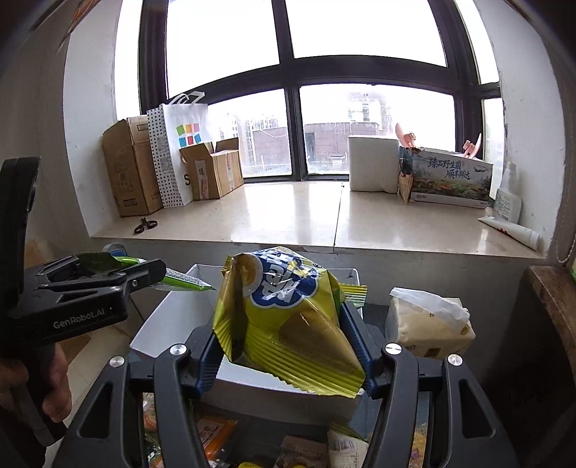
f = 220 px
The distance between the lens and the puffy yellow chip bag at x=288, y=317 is 9cm.
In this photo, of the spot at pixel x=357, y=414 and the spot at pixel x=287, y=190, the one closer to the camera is the spot at pixel x=357, y=414.
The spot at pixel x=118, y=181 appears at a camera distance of 69cm.
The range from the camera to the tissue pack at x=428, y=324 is 25cm.
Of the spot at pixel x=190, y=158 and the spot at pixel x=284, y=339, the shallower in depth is the spot at pixel x=284, y=339.
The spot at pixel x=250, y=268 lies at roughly 11cm from the camera.
